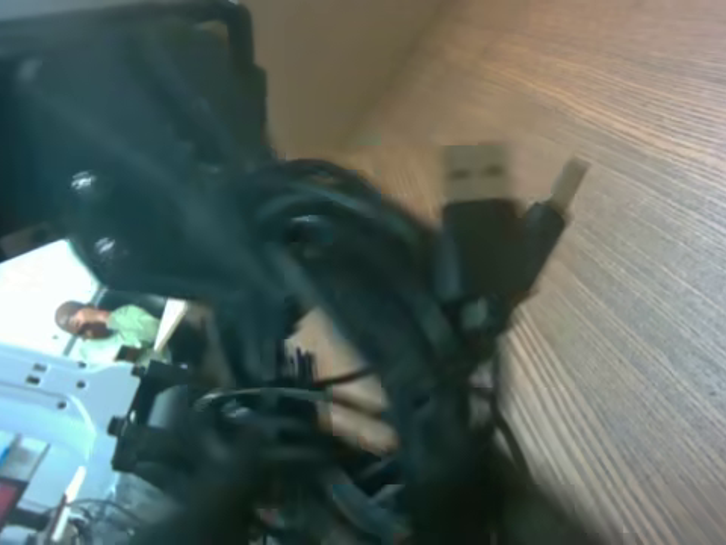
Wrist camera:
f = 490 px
dist the surface at (x=639, y=62) to the surface at (x=374, y=68)?
Roughly 52.1 centimeters in a straight line.
Tell me the distance from the viewpoint to the surface at (x=648, y=309).
I'd estimate 24.7 centimeters.
How far does the camera sit from the surface at (x=127, y=473)?
It's roughly 33.7 centimeters from the lens.
Is the surface at (x=74, y=121) in front of the surface at (x=374, y=68), as seen from the camera? Answer yes or no.
Yes.
the depth at the surface at (x=383, y=297)?
Close to 9.2 centimeters.
Say how far the surface at (x=127, y=473) is from the surface at (x=74, y=121).
I'd say 30.5 centimeters.
Is the gap between the camera and the surface at (x=717, y=224) smaller than 20 centimeters? Answer yes or no.
No.
